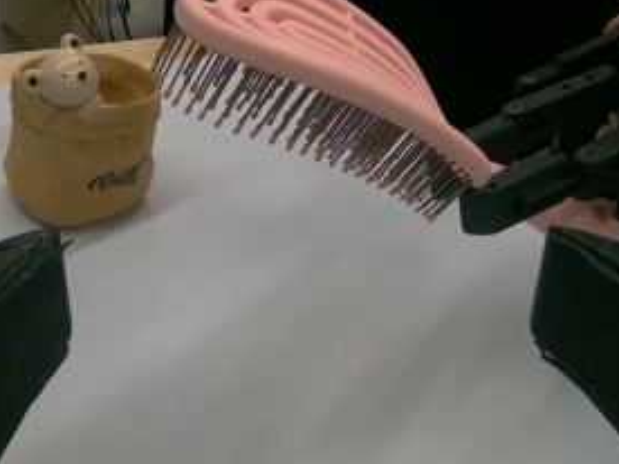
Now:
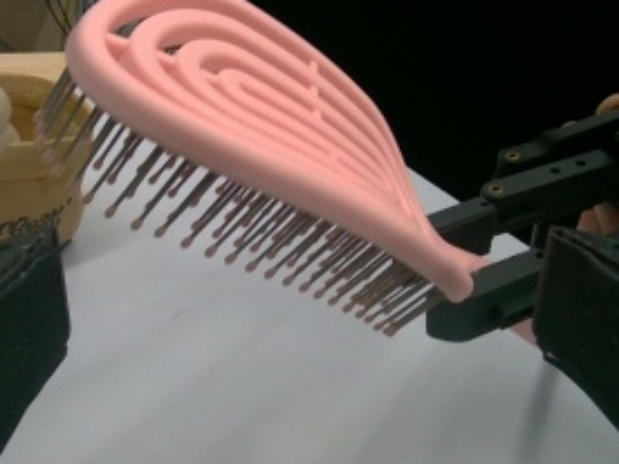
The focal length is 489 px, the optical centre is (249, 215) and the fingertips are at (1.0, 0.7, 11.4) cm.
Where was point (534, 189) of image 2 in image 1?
[549, 103]
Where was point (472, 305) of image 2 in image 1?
[497, 198]
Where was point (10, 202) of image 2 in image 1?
[99, 159]
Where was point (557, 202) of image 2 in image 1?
[571, 115]
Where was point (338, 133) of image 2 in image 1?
[373, 63]
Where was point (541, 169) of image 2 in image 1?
[555, 86]
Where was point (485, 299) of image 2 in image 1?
[509, 191]
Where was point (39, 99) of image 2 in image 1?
[109, 73]
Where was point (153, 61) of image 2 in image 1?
[237, 16]
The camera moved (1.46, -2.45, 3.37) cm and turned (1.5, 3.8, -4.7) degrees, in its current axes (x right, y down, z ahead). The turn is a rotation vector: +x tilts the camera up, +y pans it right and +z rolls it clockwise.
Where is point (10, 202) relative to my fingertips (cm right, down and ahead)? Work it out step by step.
Same point in image 1: (99, 159)
Lens distortion: small
Corrected for the turn = (99, 159) rotated by (-1.5, -3.8, 4.7) degrees = (68, 157)
Parallax in x = 68 − 10 = 58 px
Pixels from centre = 68 − 249 = -181 px
Depth = (focal length × move right − pixels from centre × move ahead) ÷ parallax = (489 × 1.46 − (-181) × 3.37) ÷ 58 = (713.94 − (-609.97)) ÷ 58 = 1323.91 ÷ 58 = 22.8 cm
Right of the camera ≈ -11.3 cm
Down from the camera ≈ -0.6 cm
From the fingertips = (right, down, depth) − fingertips = (-11.3, -0.6, 22.8) − (1.0, 0.7, 11.4) = (-12.3, -1.3, 11.4) cm
Between the fingers? no
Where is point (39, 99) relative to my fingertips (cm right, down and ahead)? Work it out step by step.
Same point in image 1: (109, 73)
Lens distortion: small
Corrected for the turn = (109, 73) rotated by (-1.5, -3.8, 4.7) degrees = (86, 72)
Parallax in x = 86 − 39 = 47 px
Pixels from centre = 86 − 249 = -163 px
Depth = (focal length × move right − pixels from centre × move ahead) ÷ parallax = (489 × 1.46 − (-163) × 3.37) ÷ 47 = (713.94 − (-549.31)) ÷ 47 = 1263.25 ÷ 47 = 26.9 cm
Right of the camera = (x − centre x) × depth ÷ focal length = (39 − 249) × 26.9 ÷ 489 = -11.6 cm
Down from the camera = (y − centre y) × depth ÷ focal length = (99 − 215) × 26.9 ÷ 489 = -6.4 cm
From the fingertips = (right, down, depth) − fingertips = (-11.6, -6.4, 26.9) − (1.0, 0.7, 11.4) = (-12.6, -7.1, 15.5) cm
Between the fingers? no
